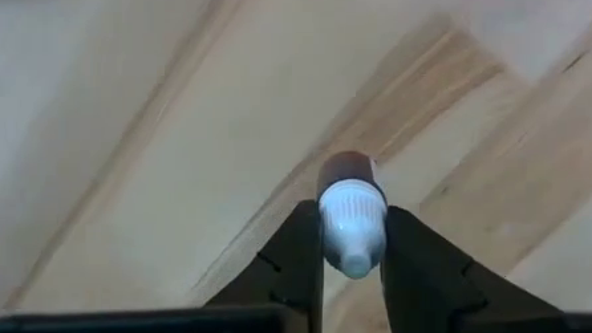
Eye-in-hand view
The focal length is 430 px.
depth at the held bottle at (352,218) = 9 cm
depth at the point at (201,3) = 14 cm
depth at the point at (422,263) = 7 cm
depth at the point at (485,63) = 14 cm
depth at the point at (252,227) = 17 cm
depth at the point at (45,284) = 19 cm
